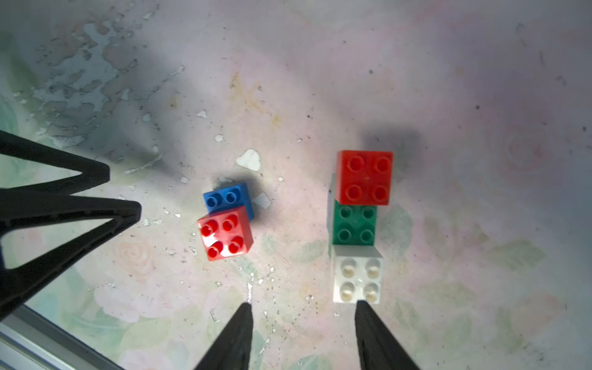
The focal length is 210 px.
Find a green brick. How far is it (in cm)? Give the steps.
Position in the image: (354, 219)
Edges: (331, 222), (375, 225)
Size in pixels = √((375 − 331)² + (225 − 222)²) = 44 px
Physical size ≈ 3.2 cm
Depth = focal length × physical size ÷ size in pixels = 210 × 3.2 ÷ 44 = 15.3 cm
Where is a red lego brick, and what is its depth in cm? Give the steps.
Position in the image: (364, 168)
Edges: (335, 177), (390, 179)
Size in pixels = √((390 − 335)² + (179 − 177)²) = 55 px
Physical size ≈ 3.4 cm
Depth = focal length × physical size ÷ size in pixels = 210 × 3.4 ÷ 55 = 13.0 cm
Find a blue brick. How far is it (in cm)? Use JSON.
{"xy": [231, 197], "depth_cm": 17.1}
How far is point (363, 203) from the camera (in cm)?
13.0
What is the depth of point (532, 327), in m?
0.208
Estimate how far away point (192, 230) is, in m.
0.196
